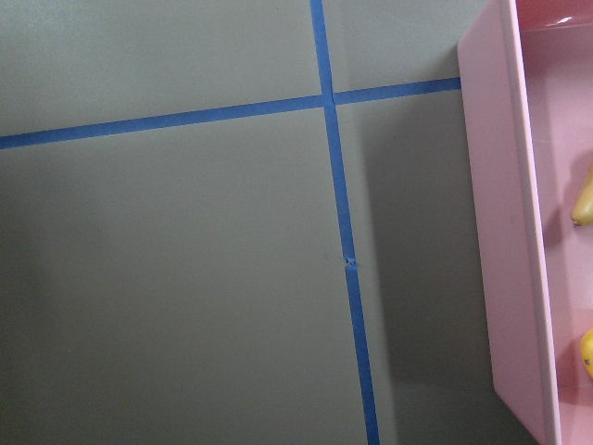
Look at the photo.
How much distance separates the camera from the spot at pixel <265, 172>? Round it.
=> 36 cm
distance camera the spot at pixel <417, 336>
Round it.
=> 36 cm
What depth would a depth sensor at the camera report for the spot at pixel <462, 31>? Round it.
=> 36 cm
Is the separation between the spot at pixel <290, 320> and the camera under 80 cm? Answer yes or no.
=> yes
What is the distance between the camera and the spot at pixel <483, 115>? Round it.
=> 32 cm
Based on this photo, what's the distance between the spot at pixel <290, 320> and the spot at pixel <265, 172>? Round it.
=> 12 cm
